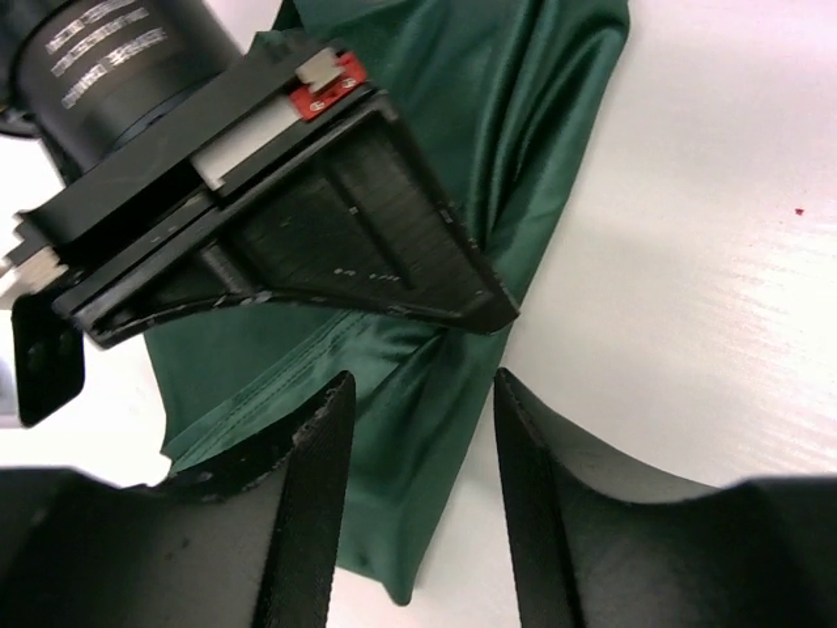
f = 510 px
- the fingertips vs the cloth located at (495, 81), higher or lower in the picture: lower
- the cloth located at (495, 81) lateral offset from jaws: 0.027 m right
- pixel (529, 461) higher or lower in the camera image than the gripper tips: lower
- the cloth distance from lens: 0.182 m
